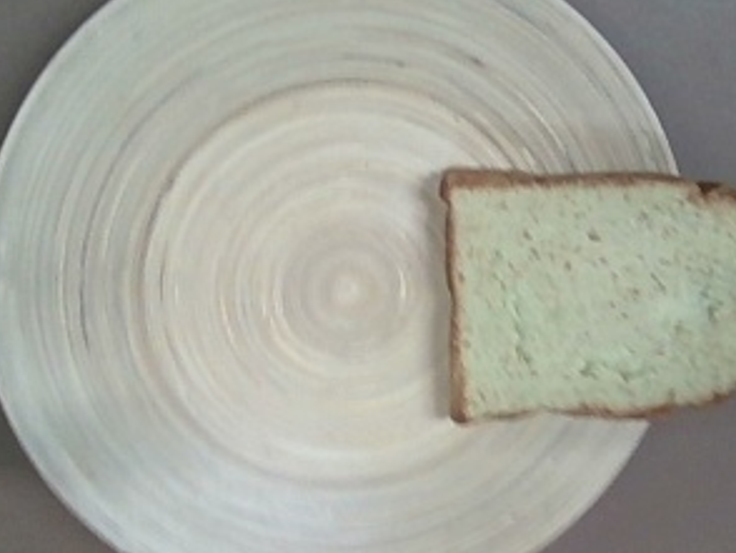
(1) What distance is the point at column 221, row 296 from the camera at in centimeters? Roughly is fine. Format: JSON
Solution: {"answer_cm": 44}
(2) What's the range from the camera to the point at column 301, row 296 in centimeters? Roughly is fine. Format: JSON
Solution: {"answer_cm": 45}
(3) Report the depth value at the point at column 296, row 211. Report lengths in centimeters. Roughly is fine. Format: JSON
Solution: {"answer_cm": 44}
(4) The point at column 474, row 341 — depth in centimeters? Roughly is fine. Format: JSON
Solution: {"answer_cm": 44}
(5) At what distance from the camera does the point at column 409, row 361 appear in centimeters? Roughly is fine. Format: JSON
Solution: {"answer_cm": 46}
